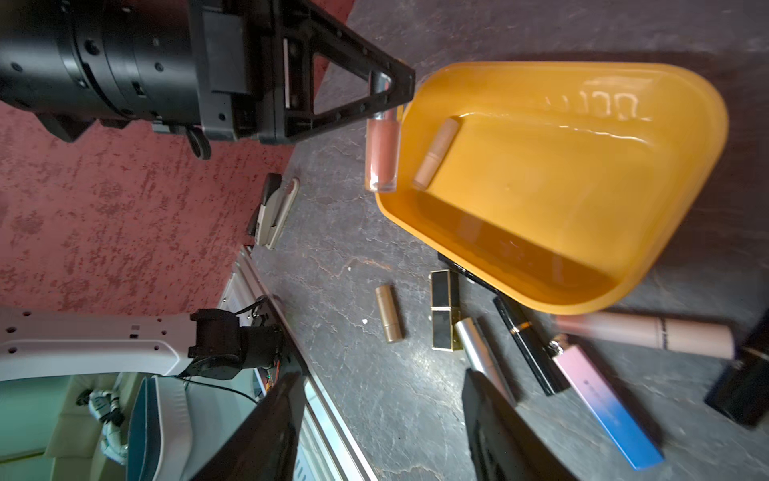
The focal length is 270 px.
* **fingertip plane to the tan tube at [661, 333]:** 70 millimeters
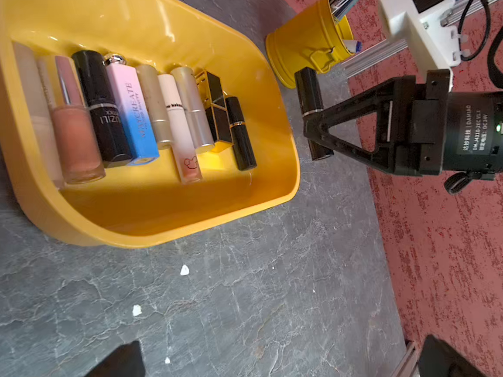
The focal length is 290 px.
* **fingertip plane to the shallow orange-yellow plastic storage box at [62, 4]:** 154 millimeters
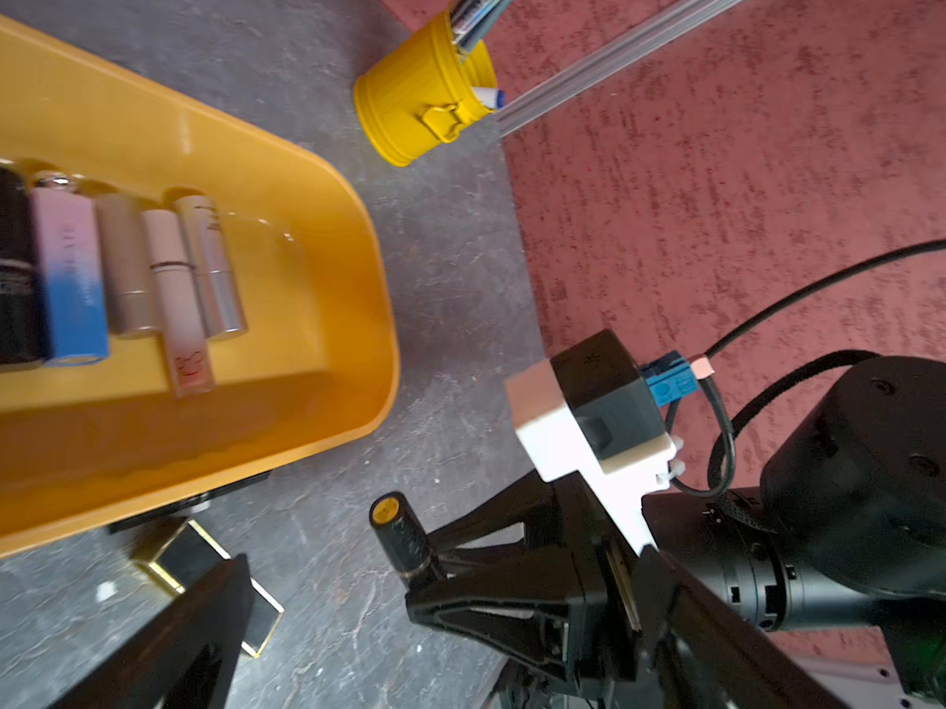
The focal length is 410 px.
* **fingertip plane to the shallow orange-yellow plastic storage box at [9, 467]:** 60 millimeters
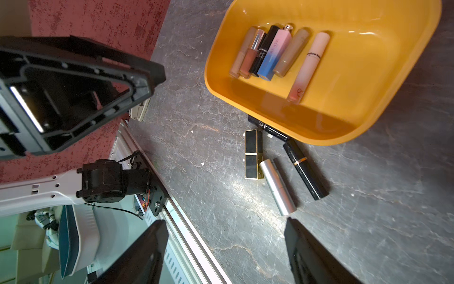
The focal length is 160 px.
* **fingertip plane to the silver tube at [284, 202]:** 98 millimeters
